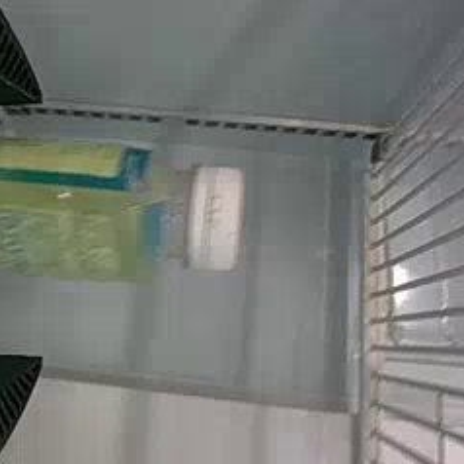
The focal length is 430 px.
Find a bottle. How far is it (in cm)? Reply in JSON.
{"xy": [69, 209], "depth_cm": 14.4}
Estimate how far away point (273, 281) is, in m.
0.313
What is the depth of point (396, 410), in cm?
22.9
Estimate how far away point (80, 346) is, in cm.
30.7
